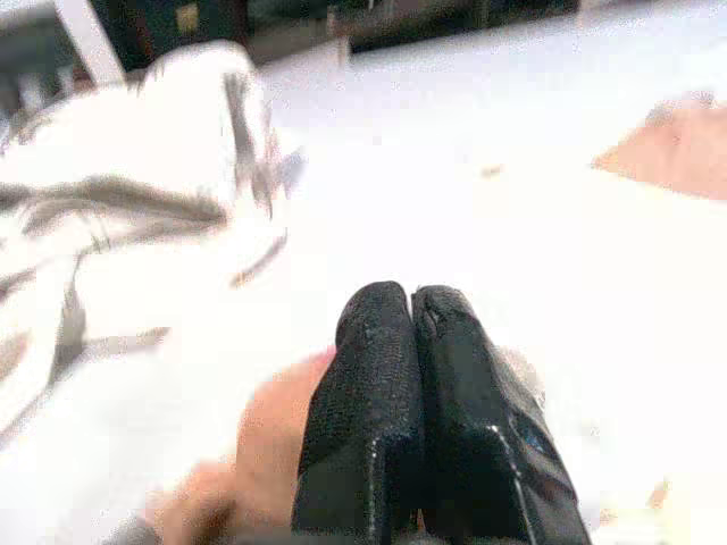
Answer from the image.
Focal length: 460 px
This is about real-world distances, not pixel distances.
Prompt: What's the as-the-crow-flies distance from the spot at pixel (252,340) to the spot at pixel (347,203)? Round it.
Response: 16 centimetres

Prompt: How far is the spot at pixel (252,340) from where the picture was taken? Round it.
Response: 27 centimetres

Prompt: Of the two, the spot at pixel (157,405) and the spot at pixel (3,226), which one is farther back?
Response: the spot at pixel (3,226)

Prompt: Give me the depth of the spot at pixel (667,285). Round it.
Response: 25 centimetres

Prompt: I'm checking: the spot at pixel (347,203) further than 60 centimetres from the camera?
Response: no

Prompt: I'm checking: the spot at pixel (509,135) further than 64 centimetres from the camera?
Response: no

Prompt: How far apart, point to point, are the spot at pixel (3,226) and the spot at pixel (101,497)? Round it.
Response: 18 centimetres

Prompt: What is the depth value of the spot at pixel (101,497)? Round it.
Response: 20 centimetres

